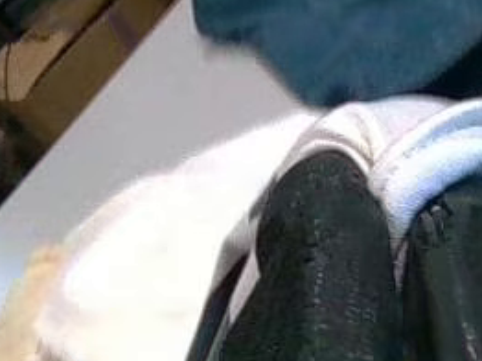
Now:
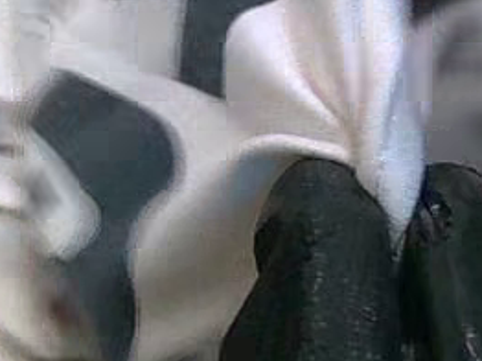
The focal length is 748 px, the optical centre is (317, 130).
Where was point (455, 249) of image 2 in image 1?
on the gripper
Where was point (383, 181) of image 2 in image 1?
moved
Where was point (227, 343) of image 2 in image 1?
on the gripper
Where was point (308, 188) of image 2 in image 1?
on the gripper
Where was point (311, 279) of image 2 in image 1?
on the gripper
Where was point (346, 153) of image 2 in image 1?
moved
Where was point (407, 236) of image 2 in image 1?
on the gripper
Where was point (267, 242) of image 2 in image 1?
on the gripper
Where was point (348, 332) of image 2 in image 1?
on the gripper
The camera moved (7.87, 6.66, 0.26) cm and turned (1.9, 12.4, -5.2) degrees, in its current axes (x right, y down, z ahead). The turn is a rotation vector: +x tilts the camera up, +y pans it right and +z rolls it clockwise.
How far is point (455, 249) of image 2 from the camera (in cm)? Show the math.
In image 1: it moves with the camera, so can't triangulate
Estimated depth ≈ 7.1 cm
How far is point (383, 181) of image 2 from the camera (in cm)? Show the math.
In image 1: it moved, so can't triangulate
Estimated depth ≈ 8.2 cm
